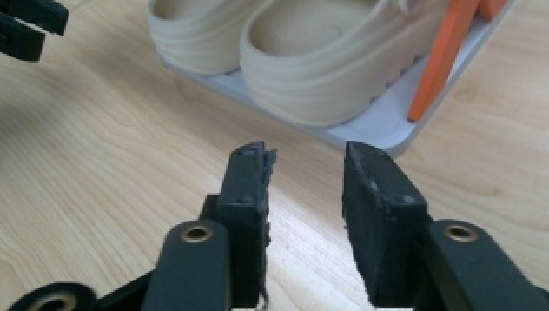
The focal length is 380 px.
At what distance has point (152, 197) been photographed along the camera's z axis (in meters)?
0.252

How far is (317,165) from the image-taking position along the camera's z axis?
23.7 centimetres

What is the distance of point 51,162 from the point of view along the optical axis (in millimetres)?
296

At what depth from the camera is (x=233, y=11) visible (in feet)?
0.869

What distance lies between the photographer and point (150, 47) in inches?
14.26

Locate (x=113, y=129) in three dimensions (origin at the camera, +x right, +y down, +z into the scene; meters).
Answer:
(-0.129, -0.021, 0.302)

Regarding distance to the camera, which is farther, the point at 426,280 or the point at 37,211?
the point at 37,211

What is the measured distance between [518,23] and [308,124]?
0.181 meters

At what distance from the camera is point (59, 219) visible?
0.259m

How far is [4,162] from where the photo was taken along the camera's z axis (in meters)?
0.309

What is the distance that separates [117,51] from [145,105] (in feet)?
0.327

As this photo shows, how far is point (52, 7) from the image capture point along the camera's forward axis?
0.983 ft

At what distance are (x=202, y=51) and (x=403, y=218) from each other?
0.231 metres

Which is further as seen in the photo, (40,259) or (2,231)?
(2,231)

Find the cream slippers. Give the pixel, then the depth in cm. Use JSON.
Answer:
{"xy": [317, 51], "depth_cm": 20.2}

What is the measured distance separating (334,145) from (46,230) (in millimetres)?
203

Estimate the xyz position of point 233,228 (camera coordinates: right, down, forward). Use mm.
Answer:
(-8, 15, 76)

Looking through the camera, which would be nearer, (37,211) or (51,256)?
(51,256)
